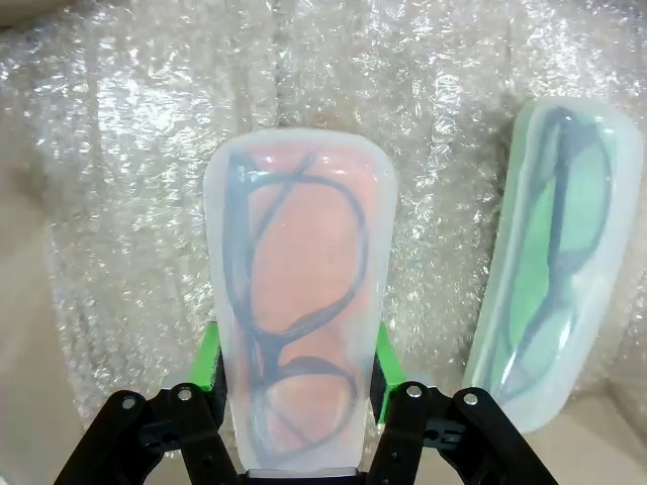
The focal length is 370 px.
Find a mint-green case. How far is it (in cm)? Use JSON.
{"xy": [554, 252], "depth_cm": 12.1}
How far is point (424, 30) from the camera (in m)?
0.11
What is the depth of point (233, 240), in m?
0.12
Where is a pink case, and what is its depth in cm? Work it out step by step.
Location: (299, 263)
Endpoints: (215, 300), (382, 300)
Apparent span = 382 - 215 = 167 px
Actual span ≈ 5.8 cm
Distance from the camera = focal length * actual span / apparent span = 370 * 5.8 / 167 = 12.9 cm
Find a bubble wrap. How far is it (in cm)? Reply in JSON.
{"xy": [121, 152], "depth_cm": 13.0}
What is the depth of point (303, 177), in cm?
11.2
